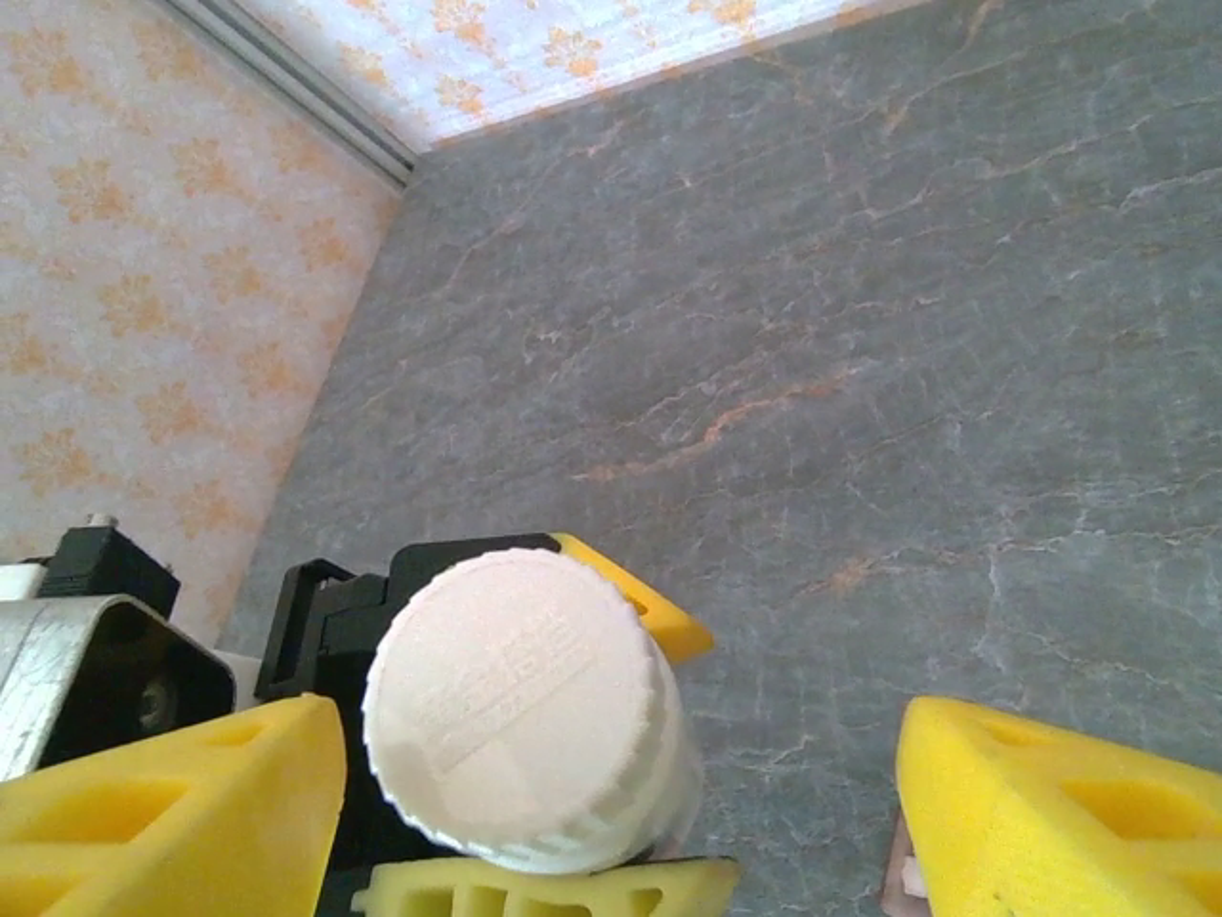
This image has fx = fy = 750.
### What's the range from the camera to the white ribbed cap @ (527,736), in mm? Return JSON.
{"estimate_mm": 97}

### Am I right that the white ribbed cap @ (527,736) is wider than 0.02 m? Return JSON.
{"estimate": true}

